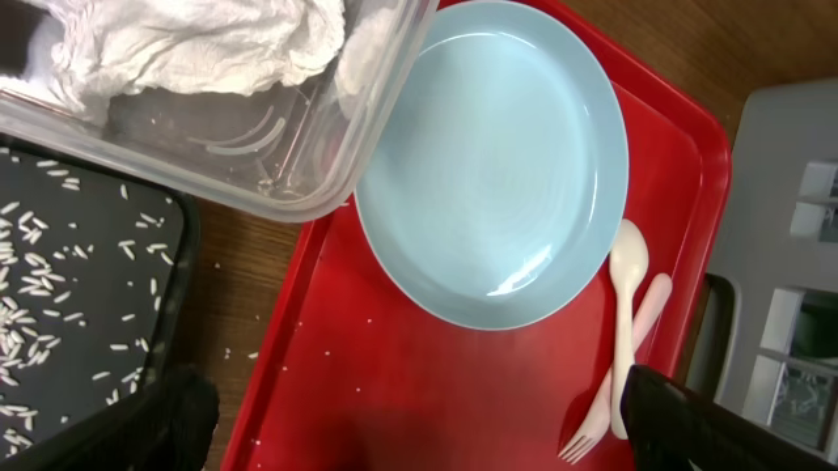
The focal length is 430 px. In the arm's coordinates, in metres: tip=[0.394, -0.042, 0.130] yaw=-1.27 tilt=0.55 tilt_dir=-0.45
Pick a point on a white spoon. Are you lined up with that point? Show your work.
White spoon: pixel (629, 283)
Spot straight below the gripper: (314, 284)
Error right in the picture ≈ 0.219 m
Error up in the picture ≈ -0.009 m
Picture right, in the arm's axes = (cos(yaw), sin(yaw)) = (cos(-1.27), sin(-1.27)) = (0.296, -0.955)
Picture up, in the arm's axes = (-sin(yaw), cos(yaw)) = (0.955, 0.296)
Move = error right * picture right + error up * picture up = 0.219 * (0.296, -0.955) + (-0.009) * (0.955, 0.296) = (0.056, -0.212) m
New position = tip + move = (0.394, -0.042) + (0.056, -0.212) = (0.450, -0.254) m
Distance to move = sqrt(0.056^2 + (-0.212)^2) = 0.219 m
Lined up (within 0.02 m)? 0.219 >= 0.02, so no
